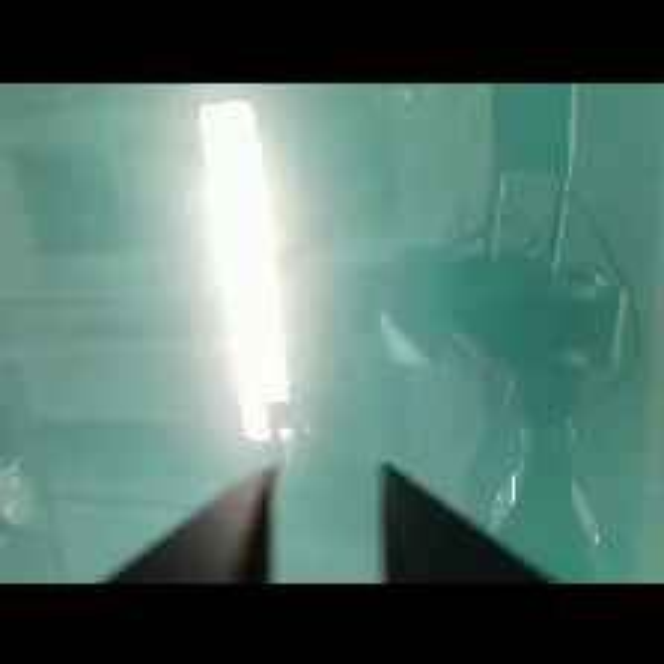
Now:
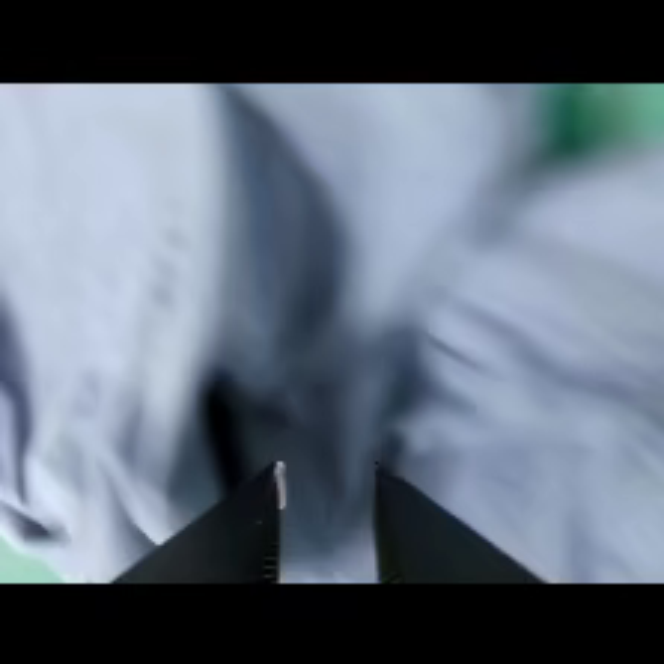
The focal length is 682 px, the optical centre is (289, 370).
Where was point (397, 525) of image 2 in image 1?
on the gripper
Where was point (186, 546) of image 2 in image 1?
on the gripper
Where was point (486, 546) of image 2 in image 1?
on the gripper
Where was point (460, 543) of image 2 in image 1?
on the gripper
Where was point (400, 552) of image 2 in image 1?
on the gripper
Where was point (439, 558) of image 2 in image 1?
on the gripper
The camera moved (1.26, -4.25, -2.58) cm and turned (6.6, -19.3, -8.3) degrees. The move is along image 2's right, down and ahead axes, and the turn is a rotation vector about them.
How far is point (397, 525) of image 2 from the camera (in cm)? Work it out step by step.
In image 1: it moves with the camera, so can't triangulate
Depth ~ 15.5 cm
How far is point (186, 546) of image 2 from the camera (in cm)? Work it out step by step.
In image 1: it moves with the camera, so can't triangulate
Depth ~ 14.2 cm
